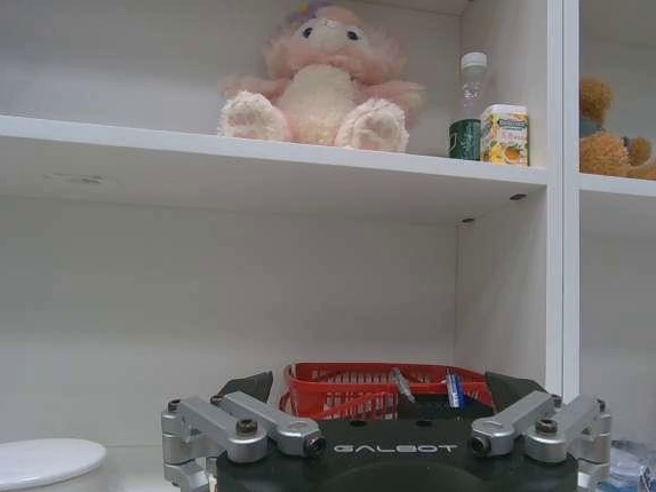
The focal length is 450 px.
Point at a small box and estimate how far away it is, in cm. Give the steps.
Pixel: (504, 123)
Edge pixels: (481, 135), (527, 135)
Apparent size = 527 - 481 = 46 px
Actual size: about 4.9 cm
Distance from the camera = focal length * actual size / apparent size = 450 * 4.9 / 46 = 47.9 cm
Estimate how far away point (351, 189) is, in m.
0.499
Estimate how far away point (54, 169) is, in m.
0.465
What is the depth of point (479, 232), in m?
0.614
